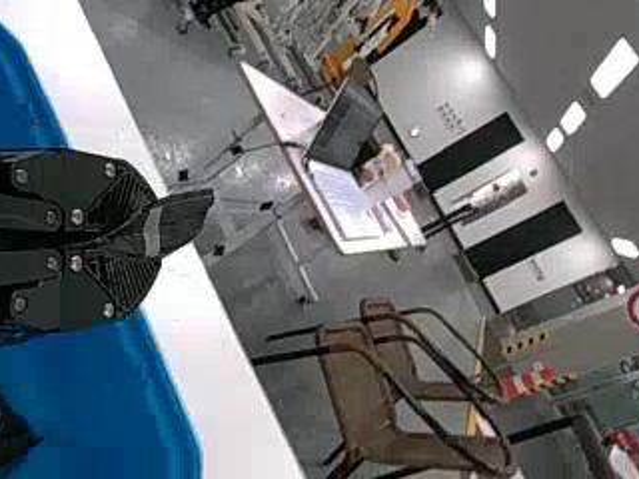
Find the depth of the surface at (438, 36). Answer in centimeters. ~811.4 cm
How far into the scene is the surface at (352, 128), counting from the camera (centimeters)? ~127.1 cm
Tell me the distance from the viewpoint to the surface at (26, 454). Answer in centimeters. ~23.4 cm
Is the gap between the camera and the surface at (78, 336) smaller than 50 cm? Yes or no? Yes
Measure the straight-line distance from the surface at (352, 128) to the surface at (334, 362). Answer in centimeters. ~71.8 cm
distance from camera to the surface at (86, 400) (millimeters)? ~249 mm
